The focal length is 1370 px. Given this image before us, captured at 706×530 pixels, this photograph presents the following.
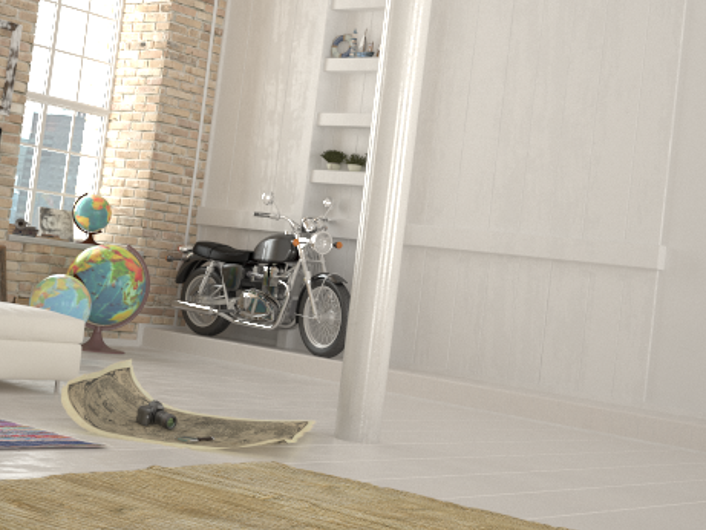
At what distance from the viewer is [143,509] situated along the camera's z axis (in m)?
4.41

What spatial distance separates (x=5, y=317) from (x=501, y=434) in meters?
3.10

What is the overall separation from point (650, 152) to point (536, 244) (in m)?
1.09

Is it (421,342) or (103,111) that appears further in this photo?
(103,111)

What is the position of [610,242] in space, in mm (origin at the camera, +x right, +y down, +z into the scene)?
(1841, -164, 9876)

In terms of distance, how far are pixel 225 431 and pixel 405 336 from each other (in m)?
4.44

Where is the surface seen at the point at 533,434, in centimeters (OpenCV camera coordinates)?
(113, 105, 868)

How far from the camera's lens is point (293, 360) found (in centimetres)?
1101

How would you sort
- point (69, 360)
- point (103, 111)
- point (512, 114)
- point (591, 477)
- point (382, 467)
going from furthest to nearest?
point (103, 111) > point (512, 114) > point (69, 360) > point (591, 477) > point (382, 467)

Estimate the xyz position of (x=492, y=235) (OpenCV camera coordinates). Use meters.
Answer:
(1.06, -0.23, 10.51)

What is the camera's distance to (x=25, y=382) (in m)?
7.89

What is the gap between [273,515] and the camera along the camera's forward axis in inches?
181

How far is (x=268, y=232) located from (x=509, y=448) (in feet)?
15.9

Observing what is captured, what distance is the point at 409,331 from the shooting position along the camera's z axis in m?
11.0

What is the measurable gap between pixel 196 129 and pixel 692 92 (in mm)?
4744

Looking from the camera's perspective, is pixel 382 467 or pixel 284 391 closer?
pixel 382 467

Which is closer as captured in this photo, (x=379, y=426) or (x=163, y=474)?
(x=163, y=474)

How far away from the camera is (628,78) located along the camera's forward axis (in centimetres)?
996

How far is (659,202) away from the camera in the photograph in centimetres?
974

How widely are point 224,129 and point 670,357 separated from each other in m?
4.84

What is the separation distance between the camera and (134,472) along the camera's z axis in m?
5.11

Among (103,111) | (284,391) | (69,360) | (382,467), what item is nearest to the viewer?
(382,467)

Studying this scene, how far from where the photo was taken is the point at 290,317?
11432mm
